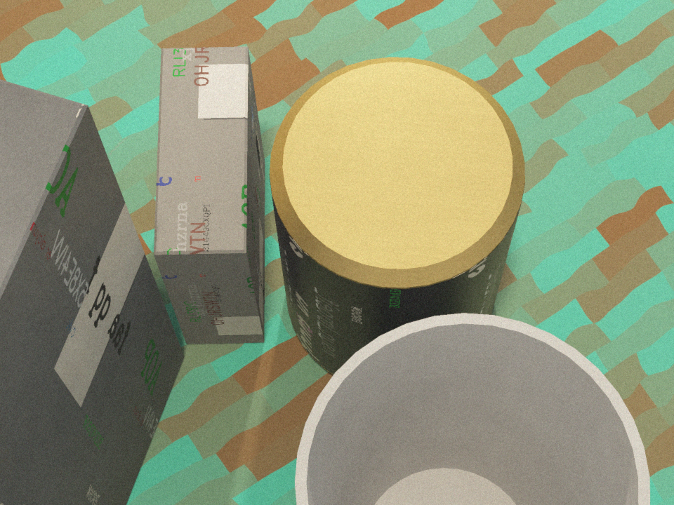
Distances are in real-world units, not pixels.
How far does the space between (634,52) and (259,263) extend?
17.5 centimetres

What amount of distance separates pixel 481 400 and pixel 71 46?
0.229 m

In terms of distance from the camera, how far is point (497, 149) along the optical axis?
393 mm

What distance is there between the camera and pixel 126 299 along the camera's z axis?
15.41 inches

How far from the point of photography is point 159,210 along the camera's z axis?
41.4 centimetres

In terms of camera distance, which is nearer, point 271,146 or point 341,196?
point 341,196

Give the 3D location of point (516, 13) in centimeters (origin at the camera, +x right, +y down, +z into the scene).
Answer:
(7.1, -9.4, 53.8)

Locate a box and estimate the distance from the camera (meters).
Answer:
(210, 195), 0.415 meters

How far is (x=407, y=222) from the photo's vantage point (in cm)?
38.5

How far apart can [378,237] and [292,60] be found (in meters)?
0.166

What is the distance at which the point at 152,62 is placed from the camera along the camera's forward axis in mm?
532

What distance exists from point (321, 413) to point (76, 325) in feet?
0.222

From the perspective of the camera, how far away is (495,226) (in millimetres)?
385

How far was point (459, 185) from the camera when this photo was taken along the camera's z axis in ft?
1.277

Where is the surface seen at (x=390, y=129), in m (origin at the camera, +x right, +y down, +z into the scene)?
(0.015, -0.036, 0.396)

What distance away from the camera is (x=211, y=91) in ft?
1.407

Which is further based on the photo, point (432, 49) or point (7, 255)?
point (432, 49)

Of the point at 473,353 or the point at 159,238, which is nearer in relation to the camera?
the point at 473,353
